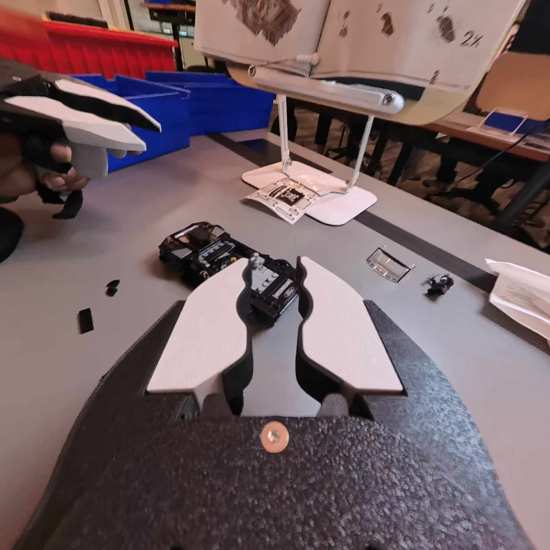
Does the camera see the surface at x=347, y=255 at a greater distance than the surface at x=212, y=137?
no
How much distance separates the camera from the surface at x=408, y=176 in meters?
Along the camera's viewing axis, the surface at x=408, y=176 is 2.135m out.
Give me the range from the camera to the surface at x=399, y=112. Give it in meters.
The surface at x=399, y=112 has a depth from the camera of 0.277m.
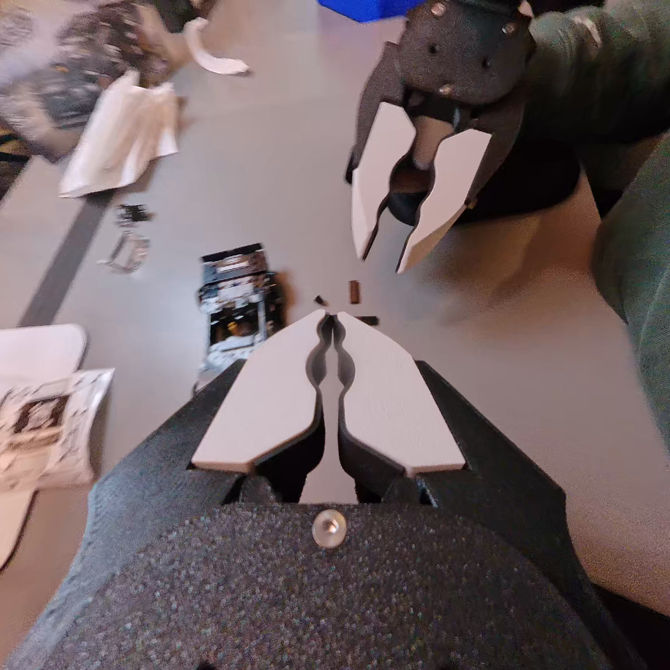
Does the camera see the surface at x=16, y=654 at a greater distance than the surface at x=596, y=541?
no
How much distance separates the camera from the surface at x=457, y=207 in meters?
Along the camera's viewing axis, the surface at x=457, y=207 is 0.173m out.
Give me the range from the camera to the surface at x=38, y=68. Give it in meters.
The surface at x=38, y=68 has a depth from the camera of 0.368m.
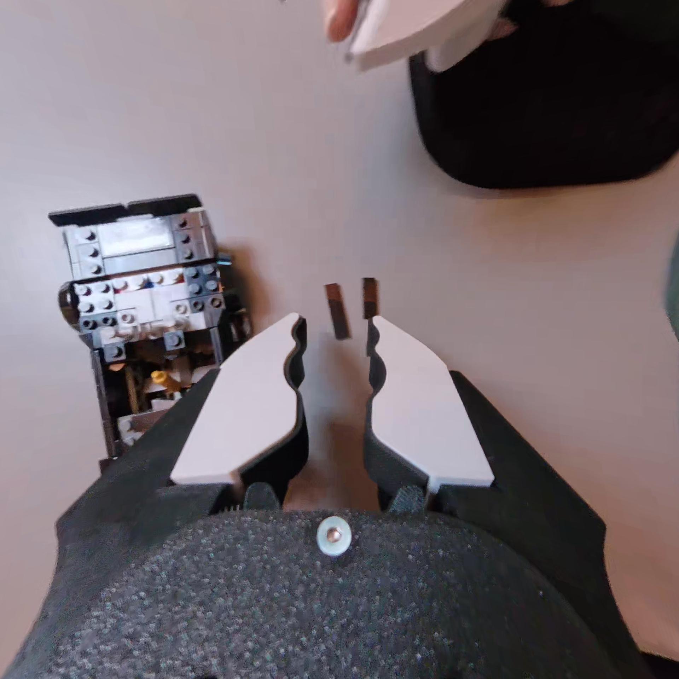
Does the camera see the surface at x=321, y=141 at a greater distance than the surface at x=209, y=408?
yes
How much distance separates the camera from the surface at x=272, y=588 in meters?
Along the camera's viewing axis, the surface at x=272, y=588 is 0.043m out.
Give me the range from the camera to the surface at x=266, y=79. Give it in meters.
The surface at x=266, y=79 has a depth from the camera of 0.173m.
